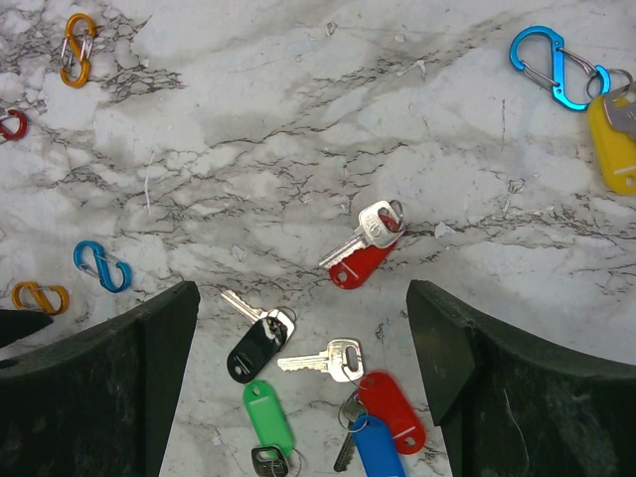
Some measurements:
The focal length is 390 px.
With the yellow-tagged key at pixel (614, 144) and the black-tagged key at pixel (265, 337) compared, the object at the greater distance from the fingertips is the yellow-tagged key.
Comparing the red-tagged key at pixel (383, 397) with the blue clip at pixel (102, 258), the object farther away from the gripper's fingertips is the blue clip.
